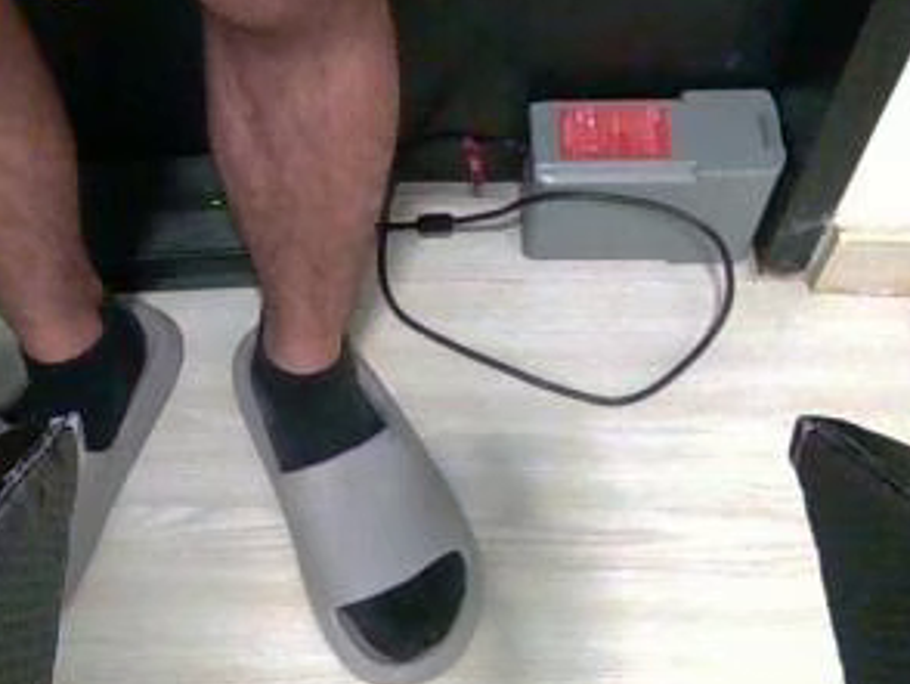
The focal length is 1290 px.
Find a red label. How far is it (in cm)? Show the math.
Pixel: (595, 131)
Edges: (558, 131), (670, 131)
Span in pixels = 670 - 558 = 112 px
Physical span ≈ 7.5 cm
Distance = focal length * physical span / span in pixels = 1290 * 7.5 / 112 = 86.4 cm
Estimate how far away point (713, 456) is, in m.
0.89
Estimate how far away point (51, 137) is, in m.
0.69
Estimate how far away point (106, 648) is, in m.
0.84
